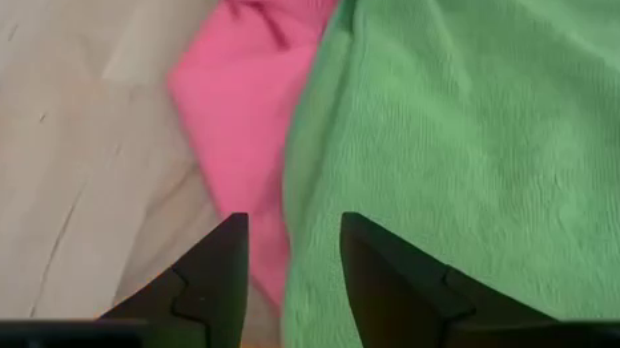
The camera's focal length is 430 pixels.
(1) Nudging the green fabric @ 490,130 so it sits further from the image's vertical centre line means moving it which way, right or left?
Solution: right
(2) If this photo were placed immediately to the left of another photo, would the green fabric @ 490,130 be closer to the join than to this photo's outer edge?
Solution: yes
